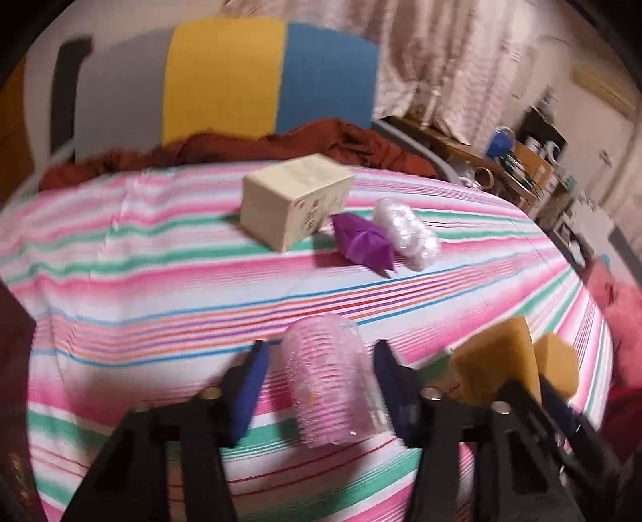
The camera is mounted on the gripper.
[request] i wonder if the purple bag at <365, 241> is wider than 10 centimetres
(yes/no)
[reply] no
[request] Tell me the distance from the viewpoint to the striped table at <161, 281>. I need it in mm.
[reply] It's roughly 151 millimetres from the lens.
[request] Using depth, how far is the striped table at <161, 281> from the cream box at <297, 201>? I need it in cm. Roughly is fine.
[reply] My estimate is 11 centimetres.
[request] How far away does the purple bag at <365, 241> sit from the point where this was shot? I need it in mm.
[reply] Around 184 millimetres.
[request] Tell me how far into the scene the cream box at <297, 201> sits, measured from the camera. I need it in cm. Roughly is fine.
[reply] 17 centimetres from the camera.
